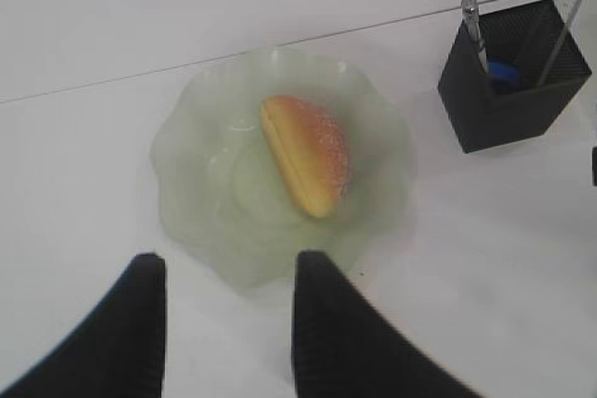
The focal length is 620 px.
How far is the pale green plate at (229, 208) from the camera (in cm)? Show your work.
Physical span ≈ 21.6 cm
Edges: (158, 186), (407, 140)
Span in the image = √((407 − 158)² + (186 − 140)²) = 253 px
Depth = focal length × physical span ÷ span in the image = 620 × 21.6 ÷ 253 = 52.9 cm
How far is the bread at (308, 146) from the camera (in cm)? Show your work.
Physical span ≈ 10.6 cm
Edges: (288, 95), (334, 210)
Span in the image = √((334 − 288)² + (210 − 95)²) = 124 px
Depth = focal length × physical span ÷ span in the image = 620 × 10.6 ÷ 124 = 53.0 cm
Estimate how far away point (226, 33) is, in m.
0.650
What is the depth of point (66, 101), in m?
0.645
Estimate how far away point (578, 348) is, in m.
0.480
